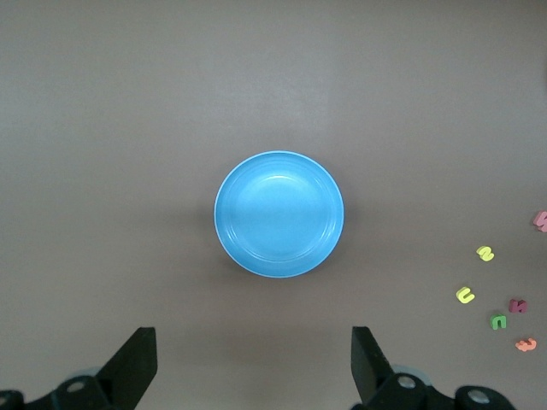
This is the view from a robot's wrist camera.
[request] Current distance from fingertips to the blue plate at pixel (278, 205)? A rough figure will do. Tell me briefly.
[reply] The distance separating the blue plate at pixel (278, 205) from the fingertips is 36cm.
